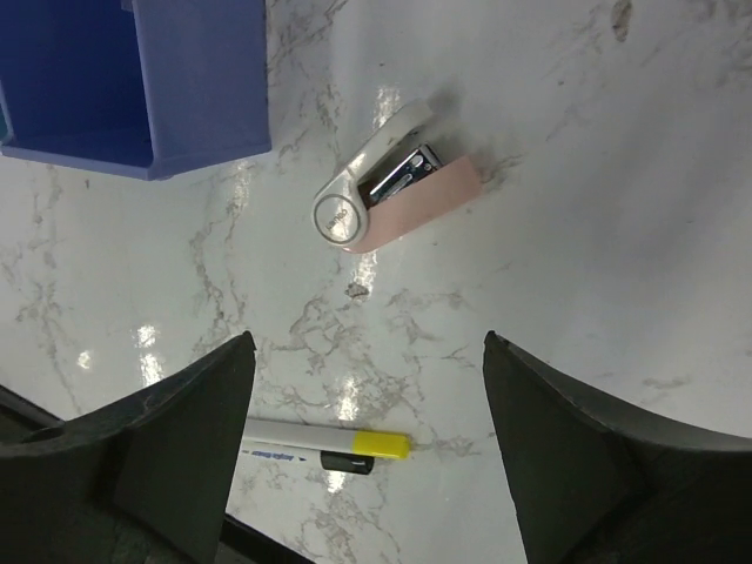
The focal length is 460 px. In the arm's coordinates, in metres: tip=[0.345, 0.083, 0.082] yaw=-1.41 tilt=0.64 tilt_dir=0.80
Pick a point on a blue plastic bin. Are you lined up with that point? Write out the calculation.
Blue plastic bin: at (160, 73)
Where the gripper would land, going straight down: (432, 277)
Gap right in the image ~ -0.076 m
Gap up in the image ~ 0.083 m
Image right, in the arm's axes = (cos(yaw), sin(yaw)) = (cos(-1.41), sin(-1.41)) = (0.160, -0.987)
Image up, in the arm's axes = (-sin(yaw), cos(yaw)) = (0.987, 0.160)
Move = gap right * image right + gap up * image up = -0.076 * (0.160, -0.987) + 0.083 * (0.987, 0.160) = (0.070, 0.088) m
Target = tip + move = (0.345, 0.083) + (0.070, 0.088) = (0.415, 0.171) m
Distance to move = sqrt(0.070**2 + 0.088**2) = 0.112 m
Lined up (within 0.02 m)? 0.112 >= 0.02, so no
